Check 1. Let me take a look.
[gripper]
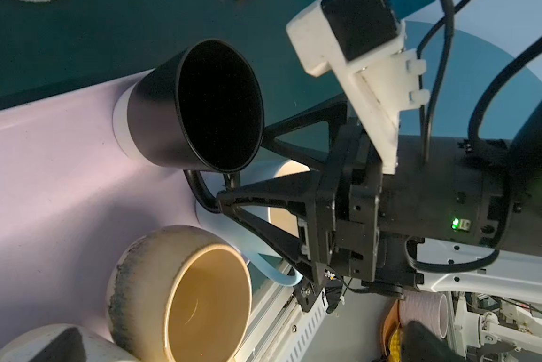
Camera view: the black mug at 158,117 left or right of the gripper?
left
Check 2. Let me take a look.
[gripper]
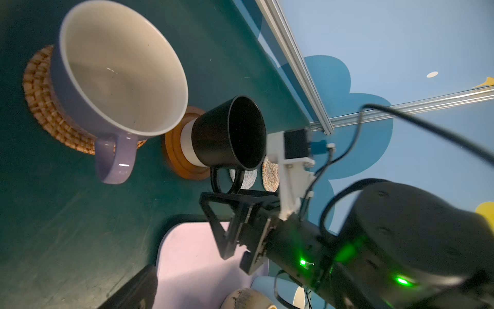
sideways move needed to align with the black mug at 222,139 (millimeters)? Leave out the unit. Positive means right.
-22
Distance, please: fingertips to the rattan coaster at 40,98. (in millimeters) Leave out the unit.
208
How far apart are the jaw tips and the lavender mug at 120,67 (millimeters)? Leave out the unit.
210
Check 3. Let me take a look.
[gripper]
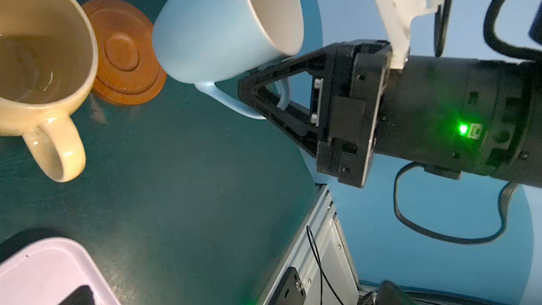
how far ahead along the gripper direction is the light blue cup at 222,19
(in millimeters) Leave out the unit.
125
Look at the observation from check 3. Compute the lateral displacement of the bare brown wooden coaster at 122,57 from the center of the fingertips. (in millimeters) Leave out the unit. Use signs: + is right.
-117
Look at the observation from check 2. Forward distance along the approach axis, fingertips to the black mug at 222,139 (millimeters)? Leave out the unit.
129
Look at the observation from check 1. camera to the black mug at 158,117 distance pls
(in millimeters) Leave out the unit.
210
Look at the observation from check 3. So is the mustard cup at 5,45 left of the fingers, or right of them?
left
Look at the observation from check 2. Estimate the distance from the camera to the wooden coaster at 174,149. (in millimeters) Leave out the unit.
241
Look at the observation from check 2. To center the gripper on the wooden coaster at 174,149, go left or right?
left
